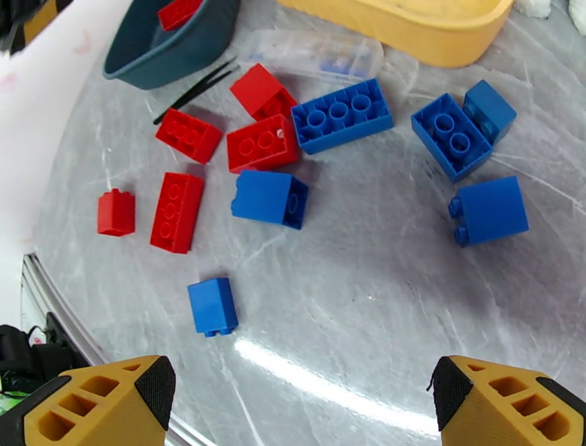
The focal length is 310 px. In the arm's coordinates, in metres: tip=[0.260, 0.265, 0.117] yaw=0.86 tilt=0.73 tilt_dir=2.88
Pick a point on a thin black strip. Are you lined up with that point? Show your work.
Thin black strip: pixel (193, 89)
Where the gripper would land, going straight down: (366, 327)
Error right in the image: about -0.156 m
Error up in the image: about 0.213 m
Image right, in the arm's axes = (cos(yaw), sin(yaw)) = (cos(0.86), sin(0.86)) = (0.652, 0.758)
Image up, in the arm's axes = (-sin(yaw), cos(yaw)) = (-0.758, 0.652)
Move = error right * image right + error up * image up = -0.156 * (0.652, 0.758) + 0.213 * (-0.758, 0.652) = (-0.263, 0.021) m
Goal = tip + move = (0.260, 0.265) + (-0.263, 0.021) = (-0.003, 0.286) m
Length of the move = sqrt((-0.263)^2 + 0.021^2) = 0.264 m
Lined up (within 0.02 m)? 0.264 >= 0.02, so no
